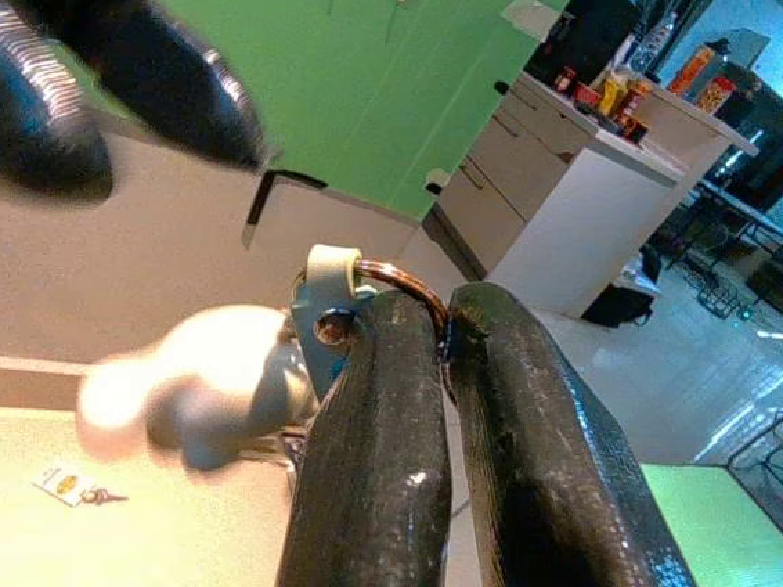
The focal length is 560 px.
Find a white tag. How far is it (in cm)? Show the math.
Pixel: (61, 479)
Opposite edges: (45, 469), (81, 493)
Size in the image = sqrt((81 - 45)^2 + (493 - 469)^2) = 43 px
Physical size ≈ 7.0 cm
Distance = focal length * physical size / size in the image = 560 * 7.0 / 43 = 91.2 cm
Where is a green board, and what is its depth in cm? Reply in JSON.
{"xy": [375, 94], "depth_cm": 81.3}
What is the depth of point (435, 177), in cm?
92.5
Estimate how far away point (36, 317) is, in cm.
86.3
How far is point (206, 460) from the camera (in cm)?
11.3
